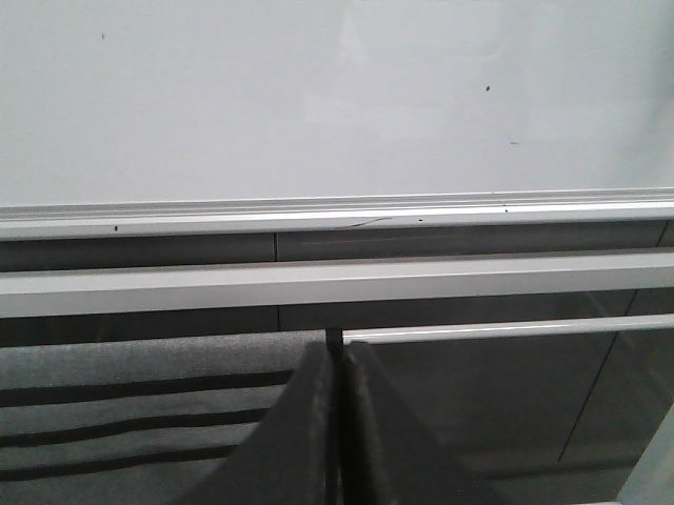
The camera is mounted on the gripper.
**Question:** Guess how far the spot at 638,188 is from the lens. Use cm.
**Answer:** 30 cm

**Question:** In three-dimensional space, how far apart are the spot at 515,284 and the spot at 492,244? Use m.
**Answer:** 0.03 m

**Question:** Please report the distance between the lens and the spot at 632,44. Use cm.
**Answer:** 25 cm

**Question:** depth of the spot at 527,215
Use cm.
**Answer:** 30 cm

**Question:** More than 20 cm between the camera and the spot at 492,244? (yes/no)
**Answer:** yes

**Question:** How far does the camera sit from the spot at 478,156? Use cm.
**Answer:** 28 cm

